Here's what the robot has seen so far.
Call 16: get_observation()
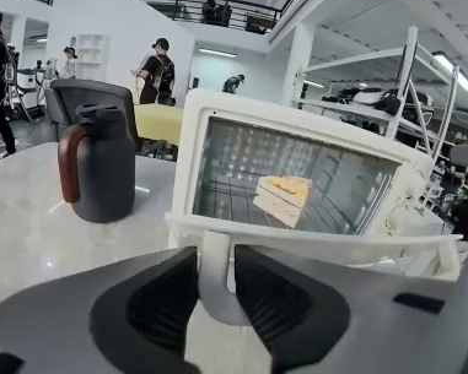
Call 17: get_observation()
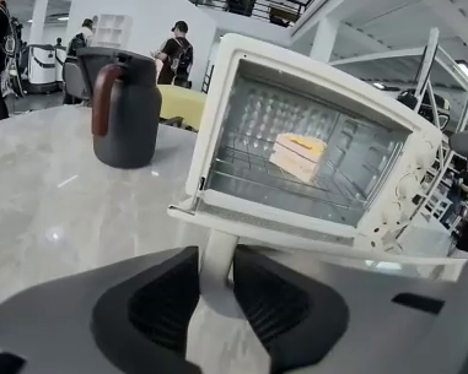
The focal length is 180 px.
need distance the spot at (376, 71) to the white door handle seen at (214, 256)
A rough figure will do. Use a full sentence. The direct distance between the spot at (376, 71) and the white door handle seen at (214, 256) works out to 2.3 m.
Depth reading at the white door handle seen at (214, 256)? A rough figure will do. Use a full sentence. Looking through the camera, the white door handle seen at (214, 256) is about 0.1 m away.
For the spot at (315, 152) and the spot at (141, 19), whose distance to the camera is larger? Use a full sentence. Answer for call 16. As for the spot at (315, 152) and the spot at (141, 19), the farther away is the spot at (141, 19).
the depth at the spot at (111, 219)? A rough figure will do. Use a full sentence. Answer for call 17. From where the picture was taken, the spot at (111, 219) is about 0.2 m away.
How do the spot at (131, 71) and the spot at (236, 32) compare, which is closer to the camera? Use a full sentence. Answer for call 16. Looking at the spot at (131, 71) and the spot at (236, 32), the camera sits closer to the spot at (131, 71).
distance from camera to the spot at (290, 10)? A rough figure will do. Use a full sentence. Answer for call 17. The spot at (290, 10) lies at roughly 3.5 m from the camera.
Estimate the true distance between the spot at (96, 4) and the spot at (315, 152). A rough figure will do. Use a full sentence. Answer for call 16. The vector from the spot at (96, 4) to the spot at (315, 152) has a length of 4.8 m.
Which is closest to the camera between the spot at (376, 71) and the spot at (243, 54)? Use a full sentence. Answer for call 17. The spot at (376, 71) and the spot at (243, 54) differ in depth, and the closer of them is the spot at (243, 54).
